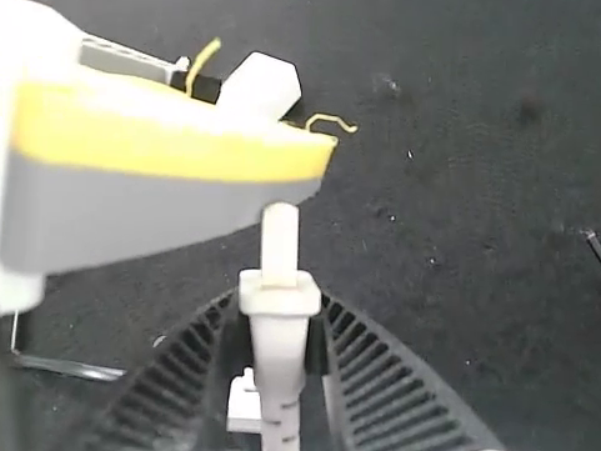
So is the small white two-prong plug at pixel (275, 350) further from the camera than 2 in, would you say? Yes
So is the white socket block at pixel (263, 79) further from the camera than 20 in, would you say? No
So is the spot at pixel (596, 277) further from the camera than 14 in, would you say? No
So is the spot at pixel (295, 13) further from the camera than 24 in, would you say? No
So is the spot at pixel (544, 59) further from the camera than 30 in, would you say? No
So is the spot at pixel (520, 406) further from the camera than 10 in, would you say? No
